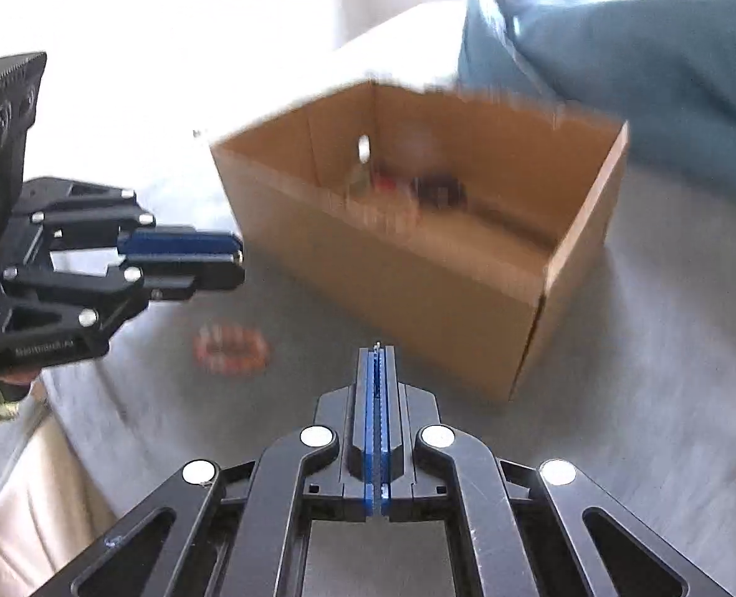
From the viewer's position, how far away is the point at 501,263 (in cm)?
32.4

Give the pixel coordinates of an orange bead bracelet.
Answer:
(230, 348)

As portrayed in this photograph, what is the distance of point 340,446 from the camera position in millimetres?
83

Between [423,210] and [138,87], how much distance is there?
4.097ft

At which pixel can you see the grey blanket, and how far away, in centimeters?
(684, 419), 19.0 centimeters

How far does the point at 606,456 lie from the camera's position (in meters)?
0.193

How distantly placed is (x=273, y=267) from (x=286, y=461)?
0.297 m

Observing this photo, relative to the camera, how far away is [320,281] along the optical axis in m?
0.301

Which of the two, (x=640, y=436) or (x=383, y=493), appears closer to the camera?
(x=383, y=493)

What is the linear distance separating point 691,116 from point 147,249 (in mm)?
561

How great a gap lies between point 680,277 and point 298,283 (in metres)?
0.359

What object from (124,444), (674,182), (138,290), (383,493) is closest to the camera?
(383,493)

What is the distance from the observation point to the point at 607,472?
18.5 centimetres

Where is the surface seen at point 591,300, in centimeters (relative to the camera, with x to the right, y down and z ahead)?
(18.3, 0.4, 27.8)

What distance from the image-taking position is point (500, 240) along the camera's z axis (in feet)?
1.119

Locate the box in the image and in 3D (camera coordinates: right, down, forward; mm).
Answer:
(404, 295), at (21, -2, 219)

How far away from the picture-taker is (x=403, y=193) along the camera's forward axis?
1.336 ft

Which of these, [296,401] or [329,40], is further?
[329,40]

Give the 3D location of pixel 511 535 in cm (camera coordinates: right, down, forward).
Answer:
(2.3, 4.1, 5.3)

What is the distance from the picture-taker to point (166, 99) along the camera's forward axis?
1131 millimetres
